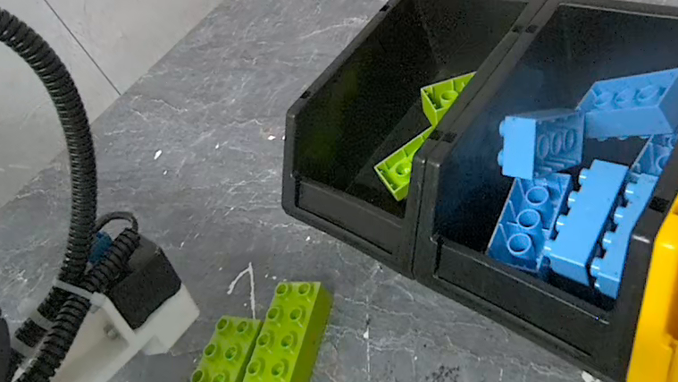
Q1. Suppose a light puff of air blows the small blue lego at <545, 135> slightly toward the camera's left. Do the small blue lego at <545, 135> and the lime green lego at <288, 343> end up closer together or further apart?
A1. Closer together

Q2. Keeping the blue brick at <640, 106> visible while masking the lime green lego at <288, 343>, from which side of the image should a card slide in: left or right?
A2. Left

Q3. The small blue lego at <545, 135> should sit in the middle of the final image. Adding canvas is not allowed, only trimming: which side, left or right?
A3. Left

